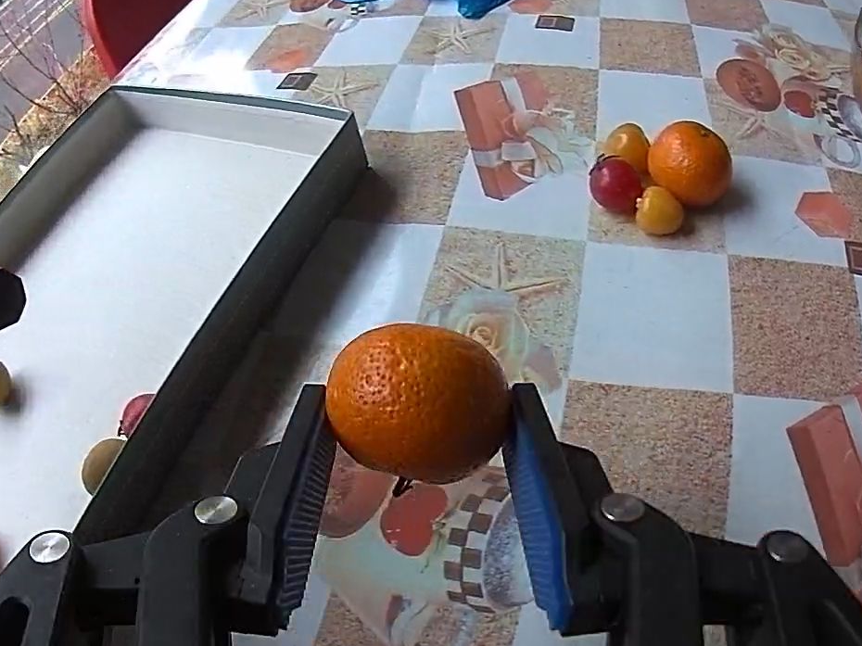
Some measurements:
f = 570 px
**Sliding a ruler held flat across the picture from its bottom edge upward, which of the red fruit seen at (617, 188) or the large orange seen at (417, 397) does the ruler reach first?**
The large orange.

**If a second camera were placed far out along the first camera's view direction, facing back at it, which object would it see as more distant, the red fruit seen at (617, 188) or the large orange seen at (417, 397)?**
The large orange.

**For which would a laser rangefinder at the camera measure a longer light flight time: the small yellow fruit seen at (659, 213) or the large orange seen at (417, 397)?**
The small yellow fruit.

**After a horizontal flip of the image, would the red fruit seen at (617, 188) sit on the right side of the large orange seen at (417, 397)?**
No.

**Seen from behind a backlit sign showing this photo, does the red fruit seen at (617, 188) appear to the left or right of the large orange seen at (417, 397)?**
Left.

